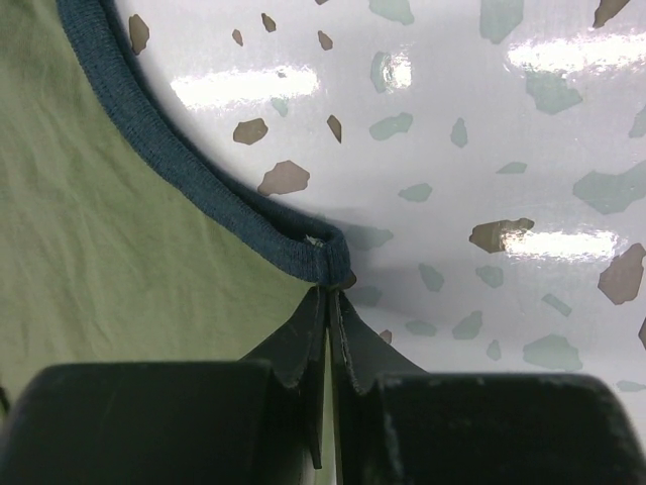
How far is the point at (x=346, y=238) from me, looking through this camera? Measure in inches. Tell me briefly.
5.8 inches.

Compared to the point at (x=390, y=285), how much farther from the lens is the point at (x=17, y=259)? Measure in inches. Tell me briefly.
By about 1.7 inches.

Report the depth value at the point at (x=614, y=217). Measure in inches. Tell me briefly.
About 4.7 inches from the camera.

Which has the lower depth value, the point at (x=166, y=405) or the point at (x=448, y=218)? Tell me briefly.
The point at (x=166, y=405) is closer to the camera.

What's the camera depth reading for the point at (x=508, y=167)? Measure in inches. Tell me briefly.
About 4.8 inches.

